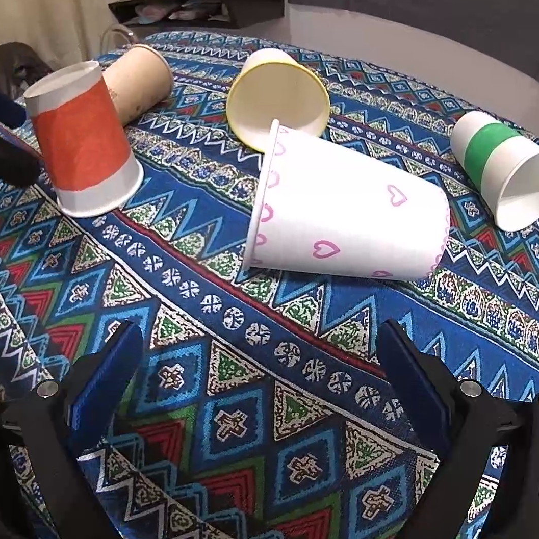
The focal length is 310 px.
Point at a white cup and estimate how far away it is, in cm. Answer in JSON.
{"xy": [331, 208], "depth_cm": 12.1}
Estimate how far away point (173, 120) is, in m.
0.276
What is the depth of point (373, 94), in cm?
31.9
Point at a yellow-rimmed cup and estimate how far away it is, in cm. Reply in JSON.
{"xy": [271, 86], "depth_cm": 20.1}
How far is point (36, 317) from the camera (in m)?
0.144
